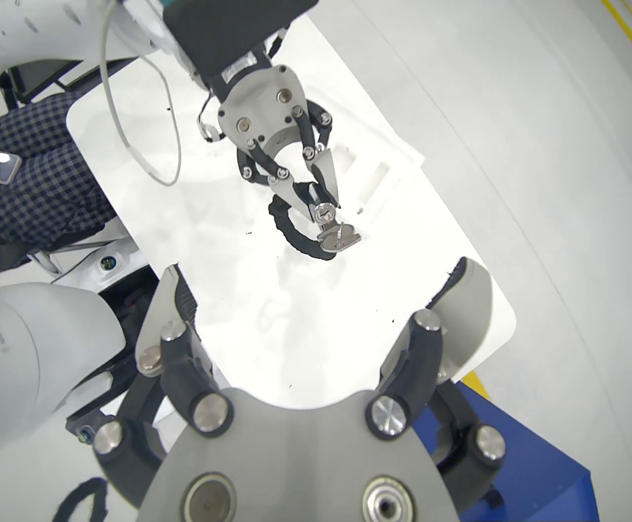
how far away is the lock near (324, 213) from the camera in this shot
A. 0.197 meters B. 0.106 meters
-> A
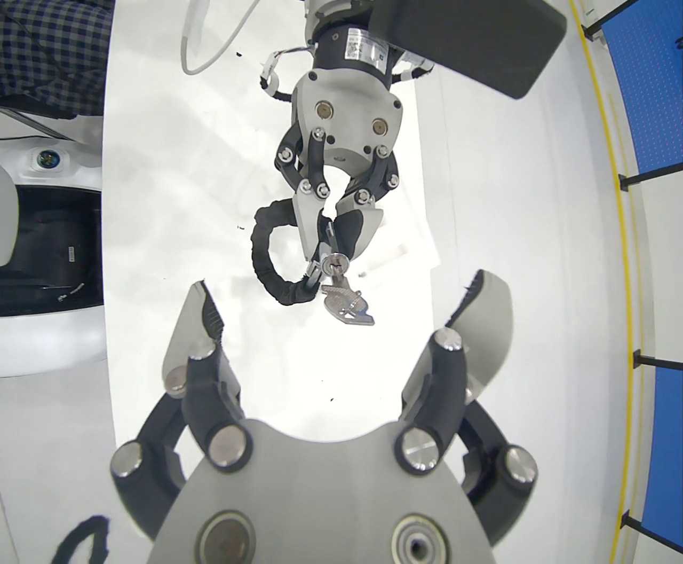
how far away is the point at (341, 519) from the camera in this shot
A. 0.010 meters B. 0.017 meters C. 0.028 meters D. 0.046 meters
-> D
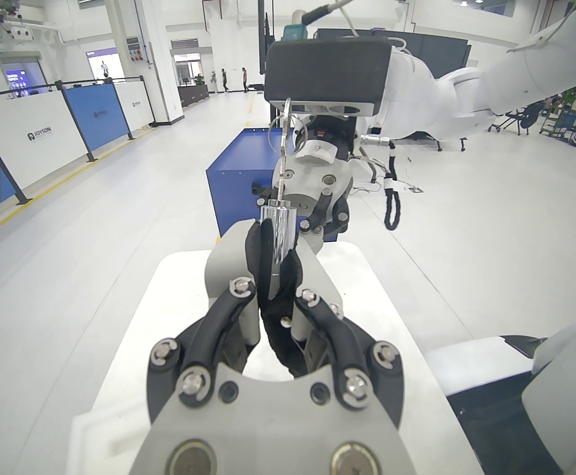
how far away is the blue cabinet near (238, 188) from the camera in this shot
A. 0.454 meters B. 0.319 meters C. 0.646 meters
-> C
